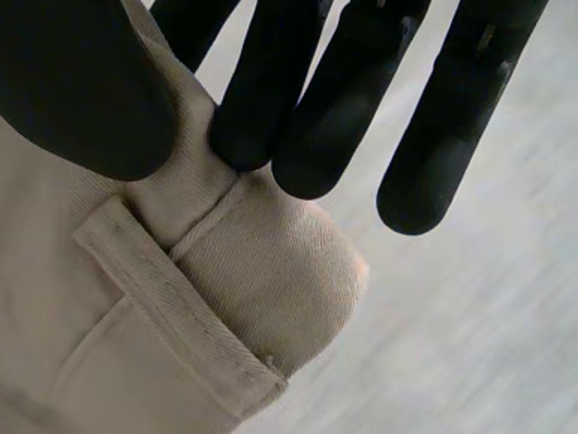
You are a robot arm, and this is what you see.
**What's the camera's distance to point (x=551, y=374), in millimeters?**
About 624mm from the camera.

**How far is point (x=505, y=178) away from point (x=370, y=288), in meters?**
roughly 0.257m

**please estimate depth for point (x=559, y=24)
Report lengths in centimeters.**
That's 95.6cm.

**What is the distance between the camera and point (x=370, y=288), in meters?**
That's 0.619m.

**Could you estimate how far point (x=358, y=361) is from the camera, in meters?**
Point (x=358, y=361) sits about 0.573m away.

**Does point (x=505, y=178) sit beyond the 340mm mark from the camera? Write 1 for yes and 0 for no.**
1

